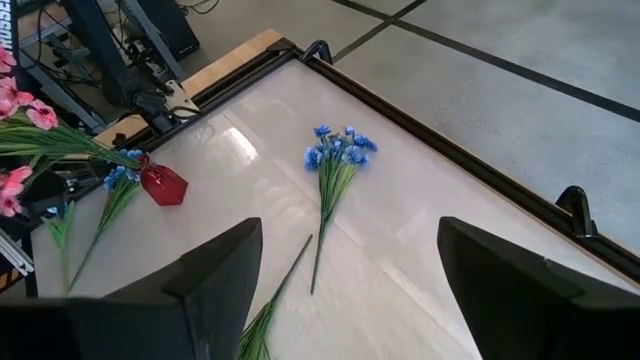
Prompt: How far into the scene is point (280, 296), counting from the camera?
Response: It's about 49.2cm away.

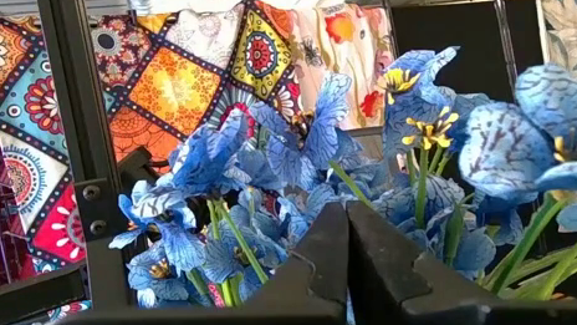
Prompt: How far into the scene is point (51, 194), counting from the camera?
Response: It's about 153.3cm away.

